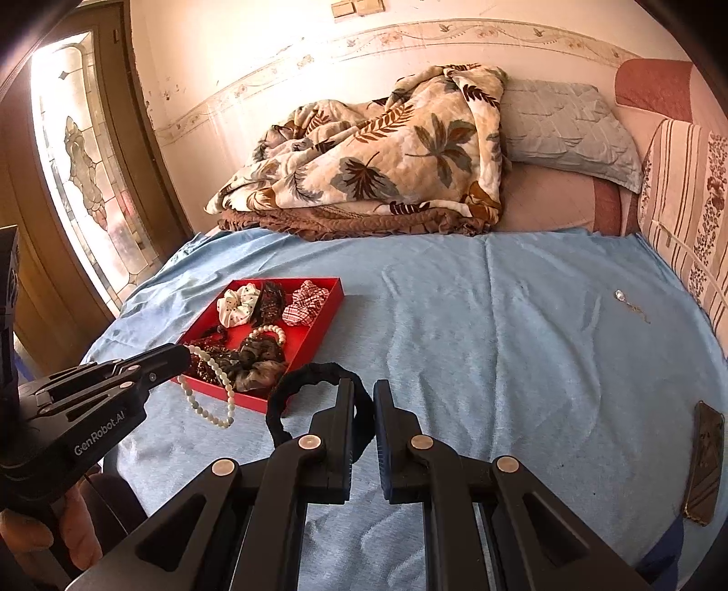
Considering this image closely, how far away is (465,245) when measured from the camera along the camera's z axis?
51.1 cm

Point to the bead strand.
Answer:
[230,393]

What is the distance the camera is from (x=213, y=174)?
3.379ft

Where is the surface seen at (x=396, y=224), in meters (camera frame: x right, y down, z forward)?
(0.082, -0.198, 0.593)

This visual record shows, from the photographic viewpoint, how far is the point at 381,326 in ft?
1.280

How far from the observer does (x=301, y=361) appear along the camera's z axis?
339mm

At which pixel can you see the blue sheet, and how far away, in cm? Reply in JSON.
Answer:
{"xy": [501, 341], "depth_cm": 32.2}

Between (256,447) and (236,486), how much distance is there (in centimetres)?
24.6

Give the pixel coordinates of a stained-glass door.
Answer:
(82, 173)

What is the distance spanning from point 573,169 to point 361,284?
0.537m

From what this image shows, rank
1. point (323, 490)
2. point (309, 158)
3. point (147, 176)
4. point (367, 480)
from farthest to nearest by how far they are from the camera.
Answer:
point (147, 176)
point (309, 158)
point (367, 480)
point (323, 490)

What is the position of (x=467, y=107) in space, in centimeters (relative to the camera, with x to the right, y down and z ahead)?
(22.8, -43.7, 43.6)

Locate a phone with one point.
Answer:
[705, 459]

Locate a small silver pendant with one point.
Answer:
[620,296]

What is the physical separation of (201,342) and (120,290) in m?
0.940

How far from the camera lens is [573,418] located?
0.213 metres

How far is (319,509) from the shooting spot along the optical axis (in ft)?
0.679

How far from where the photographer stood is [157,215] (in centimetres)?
100.2

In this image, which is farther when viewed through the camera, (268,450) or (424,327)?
(424,327)

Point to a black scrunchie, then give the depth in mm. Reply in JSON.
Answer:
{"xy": [310, 375], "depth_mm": 138}

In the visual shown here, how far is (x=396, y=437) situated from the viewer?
84 mm

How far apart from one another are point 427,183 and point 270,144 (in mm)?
613

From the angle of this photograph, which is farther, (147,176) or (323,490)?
(147,176)
